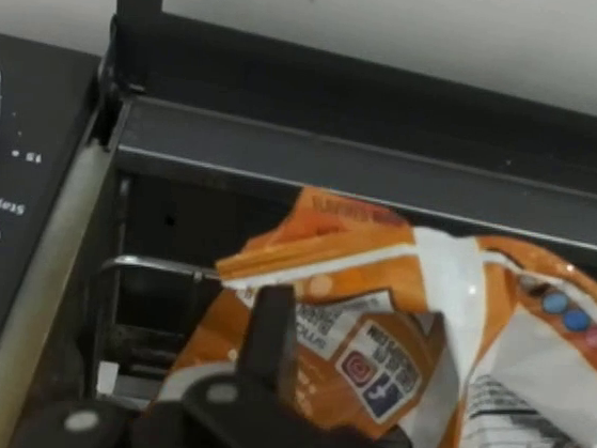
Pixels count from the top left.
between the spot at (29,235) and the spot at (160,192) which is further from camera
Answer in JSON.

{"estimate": "spot at (160,192)"}

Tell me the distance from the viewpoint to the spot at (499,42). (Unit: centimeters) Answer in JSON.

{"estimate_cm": 22.3}

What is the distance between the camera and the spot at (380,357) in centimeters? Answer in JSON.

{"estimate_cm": 17.2}

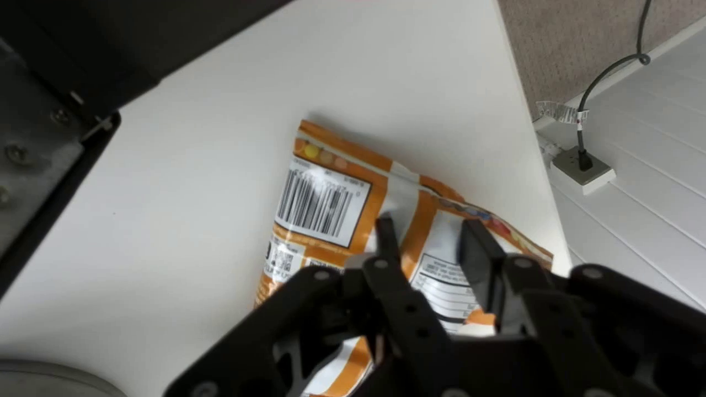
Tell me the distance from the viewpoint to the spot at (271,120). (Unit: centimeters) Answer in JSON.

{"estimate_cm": 15.8}

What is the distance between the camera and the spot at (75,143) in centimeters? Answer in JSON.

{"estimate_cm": 11.2}

